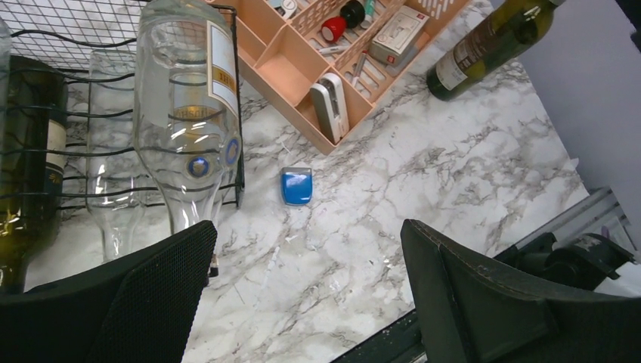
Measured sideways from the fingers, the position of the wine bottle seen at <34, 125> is 29 cm left.
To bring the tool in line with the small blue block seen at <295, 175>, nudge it left.
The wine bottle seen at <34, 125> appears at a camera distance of 34 cm.
